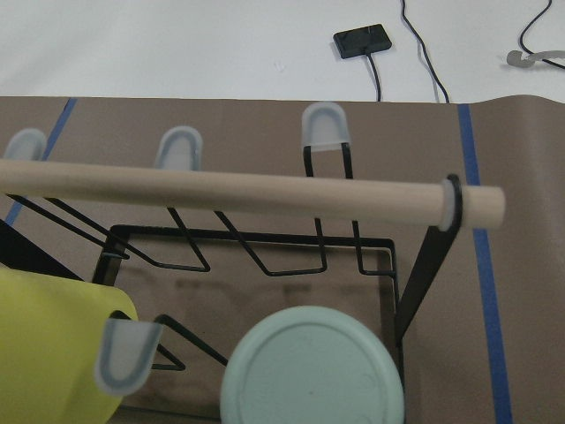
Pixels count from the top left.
Question: Which lies at the greater depth: the surface at (x=481, y=96) or the wooden dowel at (x=248, y=189)? Tell me briefly.
Answer: The surface at (x=481, y=96) sits farther back.

Question: Is the surface at (x=85, y=176) or is the surface at (x=478, y=155) the farther one from the camera? Tell me briefly.
Answer: The surface at (x=478, y=155) sits farther back.

Question: how much further back is the surface at (x=261, y=230) compared to the surface at (x=63, y=361)
Give it in metres. Tell me briefly.
Answer: It's 0.169 meters farther away.

Question: Could you check if the surface at (x=546, y=64) is closer to the camera than 1 meter? (Y/N)
Answer: Y

Question: Between the surface at (x=481, y=96) and the wooden dowel at (x=248, y=189), what's the distance in metres? Tell me briefly.
Answer: approx 0.488 meters

Question: How far is it from the surface at (x=546, y=64) over to the surface at (x=261, y=230) in metres? Tell me briefly.
Answer: roughly 0.472 meters

